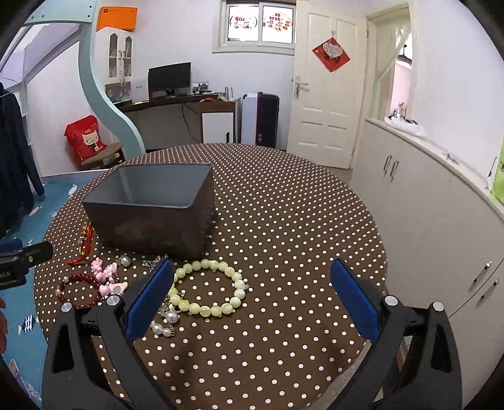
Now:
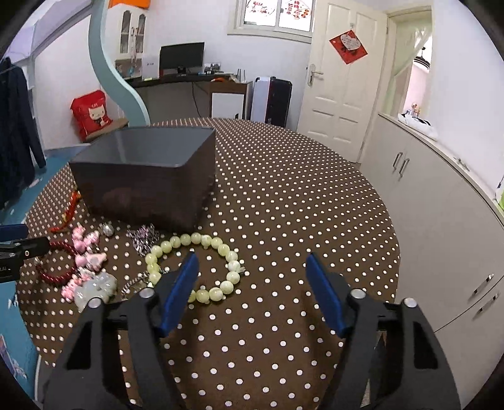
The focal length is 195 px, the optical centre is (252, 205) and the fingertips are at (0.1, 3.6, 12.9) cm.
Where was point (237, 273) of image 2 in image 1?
[243, 290]
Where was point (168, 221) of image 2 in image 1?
[179, 251]
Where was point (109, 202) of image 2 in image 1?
[122, 236]
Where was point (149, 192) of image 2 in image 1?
[161, 228]
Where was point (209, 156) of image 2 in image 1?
[209, 190]
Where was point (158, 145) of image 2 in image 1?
[162, 184]
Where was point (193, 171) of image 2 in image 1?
[197, 207]
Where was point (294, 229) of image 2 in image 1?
[288, 248]
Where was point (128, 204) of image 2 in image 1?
[141, 238]
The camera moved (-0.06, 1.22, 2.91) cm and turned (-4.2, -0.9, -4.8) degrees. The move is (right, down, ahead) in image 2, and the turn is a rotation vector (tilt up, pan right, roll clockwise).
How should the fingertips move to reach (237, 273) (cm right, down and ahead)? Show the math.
In image 1: (243, 290)
Lens distortion: small
With the camera's turn undone = (243, 290) rotated by (4.2, 0.9, 4.8) degrees = (240, 273)
Parallax in x = 240 - 237 = 3 px, too small to triangulate
Depth ≈ 13.5 cm
Right of the camera ≈ -1.0 cm
Down from the camera ≈ 4.9 cm
Offset = (right, down, depth) - fingertips = (-1.0, 4.9, 13.5) - (0.1, 3.6, 12.9) = (-1.1, 1.3, 0.6) cm
If I closed now, would that point be between the fingertips? maybe
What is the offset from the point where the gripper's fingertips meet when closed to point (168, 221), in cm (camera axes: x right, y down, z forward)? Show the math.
In image 1: (179, 251)
Lens distortion: small
With the camera's turn undone = (179, 251) rotated by (4.2, 0.9, 4.8) degrees = (180, 230)
Parallax in x = 180 - 168 = 12 px
Pixels from centre = 180 - 252 = -72 px
Depth = (focal length · move right - pixels from centre · move ahead) / parallax = (195 · (-0.06) - (-72) · 2.91) / 12 = (-11.7 - (-209.52)) / 12 = 197.82 / 12 = 16.5 cm
Right of the camera ≈ -7.6 cm
Down from the camera ≈ 1.4 cm
Offset = (right, down, depth) - fingertips = (-7.6, 1.4, 16.5) - (0.1, 3.6, 12.9) = (-7.7, -2.2, 3.6) cm
If I closed now, would that point be between the fingertips? no
